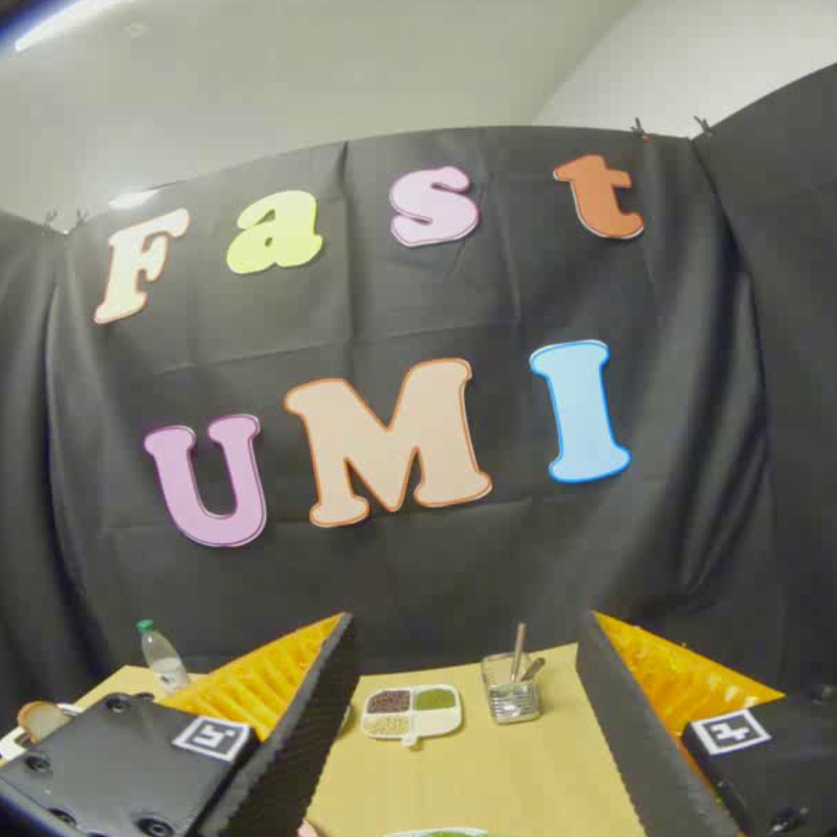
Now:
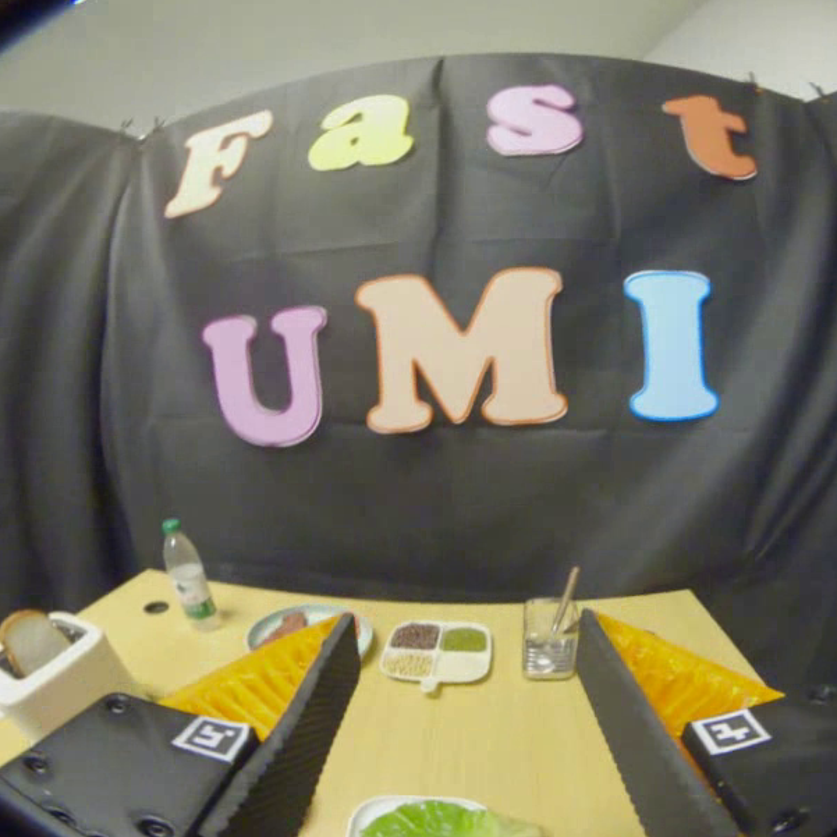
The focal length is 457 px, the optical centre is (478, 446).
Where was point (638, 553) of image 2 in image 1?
[579, 602]
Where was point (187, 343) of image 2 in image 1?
[130, 454]
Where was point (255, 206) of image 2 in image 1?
[180, 313]
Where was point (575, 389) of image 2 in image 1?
[497, 465]
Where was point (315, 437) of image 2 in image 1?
[263, 536]
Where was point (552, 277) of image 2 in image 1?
[462, 366]
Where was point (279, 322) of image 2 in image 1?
[215, 431]
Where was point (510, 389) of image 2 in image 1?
[437, 474]
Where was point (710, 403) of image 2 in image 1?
[623, 458]
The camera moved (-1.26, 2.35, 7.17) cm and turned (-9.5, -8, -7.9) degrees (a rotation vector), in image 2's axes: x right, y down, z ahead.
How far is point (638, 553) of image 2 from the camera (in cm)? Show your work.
Match in image 1: (579, 602)
Lens distortion: too large to triangulate
Depth by eye ≈ 80.2 cm
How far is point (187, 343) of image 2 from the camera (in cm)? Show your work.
Match in image 1: (130, 454)
Lens distortion: too large to triangulate
Depth by eye ≈ 80.4 cm
